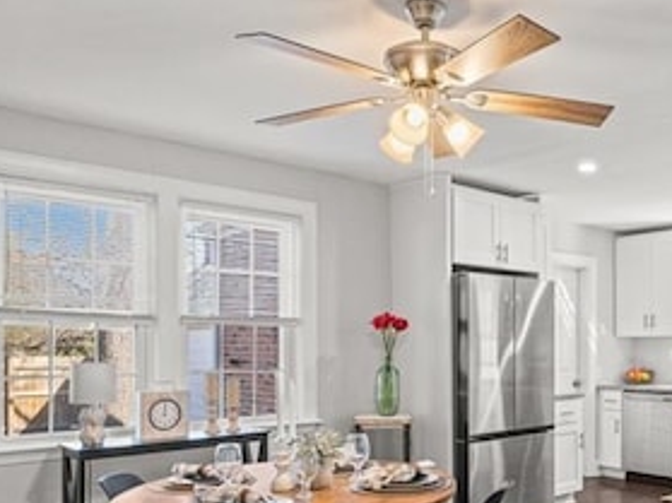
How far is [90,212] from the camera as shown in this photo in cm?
457

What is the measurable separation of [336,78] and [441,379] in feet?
7.91

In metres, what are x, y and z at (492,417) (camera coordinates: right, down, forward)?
(1.13, 1.20, 5.11)

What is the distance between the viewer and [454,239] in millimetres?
5216

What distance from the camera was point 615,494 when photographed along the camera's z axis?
602cm

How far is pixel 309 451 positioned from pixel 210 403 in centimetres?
190

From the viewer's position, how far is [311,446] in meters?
2.82

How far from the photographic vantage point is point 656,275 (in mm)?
6909

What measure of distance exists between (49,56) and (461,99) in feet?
6.04

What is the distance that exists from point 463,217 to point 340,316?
1.13m

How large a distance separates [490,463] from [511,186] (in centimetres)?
213

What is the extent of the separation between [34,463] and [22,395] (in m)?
0.37

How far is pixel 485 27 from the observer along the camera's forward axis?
2.88 m

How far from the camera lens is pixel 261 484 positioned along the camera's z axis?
2.88 meters

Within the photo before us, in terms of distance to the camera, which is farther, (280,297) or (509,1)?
(280,297)

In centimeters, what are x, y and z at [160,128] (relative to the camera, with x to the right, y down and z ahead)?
(-93, -66, 454)

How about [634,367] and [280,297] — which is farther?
[634,367]

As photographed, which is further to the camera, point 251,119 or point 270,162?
point 270,162

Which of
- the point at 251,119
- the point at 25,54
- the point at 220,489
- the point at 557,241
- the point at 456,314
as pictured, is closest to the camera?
the point at 220,489

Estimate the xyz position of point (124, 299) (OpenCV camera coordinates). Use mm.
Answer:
(-1181, 308, 4605)

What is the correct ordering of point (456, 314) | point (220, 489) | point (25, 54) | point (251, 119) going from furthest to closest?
point (456, 314)
point (251, 119)
point (25, 54)
point (220, 489)

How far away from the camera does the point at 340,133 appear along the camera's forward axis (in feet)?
14.5

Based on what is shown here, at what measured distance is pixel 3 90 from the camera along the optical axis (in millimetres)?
4035
